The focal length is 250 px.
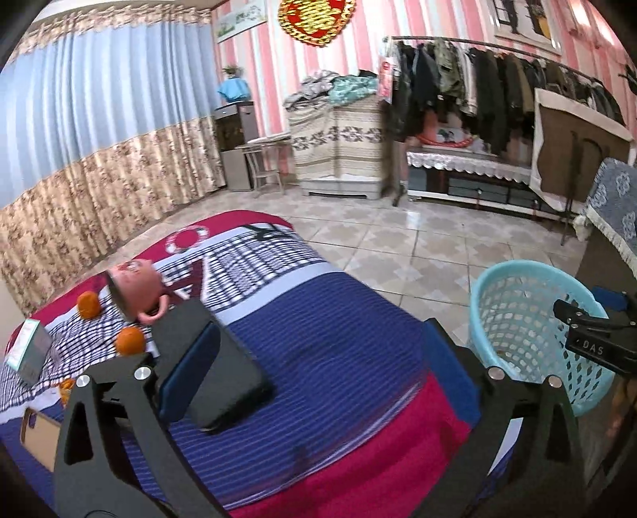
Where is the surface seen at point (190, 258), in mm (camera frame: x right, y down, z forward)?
(-203, 8, 352)

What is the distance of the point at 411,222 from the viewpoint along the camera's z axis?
153.4 cm

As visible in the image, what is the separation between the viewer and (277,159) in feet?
7.925

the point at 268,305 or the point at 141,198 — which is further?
the point at 141,198

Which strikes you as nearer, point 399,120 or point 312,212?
point 399,120

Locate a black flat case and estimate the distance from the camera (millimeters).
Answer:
[223, 375], 180 millimeters

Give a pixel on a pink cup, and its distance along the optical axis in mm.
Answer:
(137, 289), 240 mm

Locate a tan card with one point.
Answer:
(40, 438)

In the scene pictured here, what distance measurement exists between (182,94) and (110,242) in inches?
67.49

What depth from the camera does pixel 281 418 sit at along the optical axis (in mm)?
158

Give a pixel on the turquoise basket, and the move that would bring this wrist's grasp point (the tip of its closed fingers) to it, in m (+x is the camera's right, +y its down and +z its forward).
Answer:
[518, 319], offset (0.343, 0.078, 0.177)

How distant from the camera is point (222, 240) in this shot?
15.22 inches

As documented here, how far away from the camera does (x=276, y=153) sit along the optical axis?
237.7cm

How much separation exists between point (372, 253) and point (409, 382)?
1.119 meters

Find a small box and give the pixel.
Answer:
[28,351]

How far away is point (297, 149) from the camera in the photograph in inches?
77.46

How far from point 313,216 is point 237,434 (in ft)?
5.489

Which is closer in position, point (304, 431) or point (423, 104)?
point (304, 431)

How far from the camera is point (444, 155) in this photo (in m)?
1.558

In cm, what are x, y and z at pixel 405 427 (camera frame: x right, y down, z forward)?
(6.2, 12.3, 13.4)

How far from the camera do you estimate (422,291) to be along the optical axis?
0.972 metres

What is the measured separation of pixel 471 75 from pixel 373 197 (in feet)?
4.123
